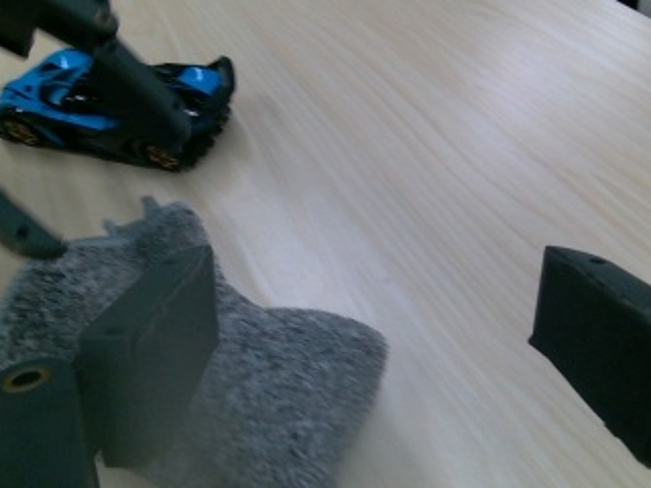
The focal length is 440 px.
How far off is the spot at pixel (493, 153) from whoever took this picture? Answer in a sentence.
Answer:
I'd say 26.1 cm.
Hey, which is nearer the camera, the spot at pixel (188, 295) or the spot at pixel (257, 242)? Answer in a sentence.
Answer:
The spot at pixel (188, 295) is nearer.
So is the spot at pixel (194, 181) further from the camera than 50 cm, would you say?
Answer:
No
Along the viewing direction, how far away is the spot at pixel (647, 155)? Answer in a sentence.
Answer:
It's roughly 25.8 cm from the lens.
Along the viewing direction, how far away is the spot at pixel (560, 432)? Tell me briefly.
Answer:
17.4 cm from the camera.
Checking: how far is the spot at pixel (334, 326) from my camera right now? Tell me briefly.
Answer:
16.9 cm from the camera.
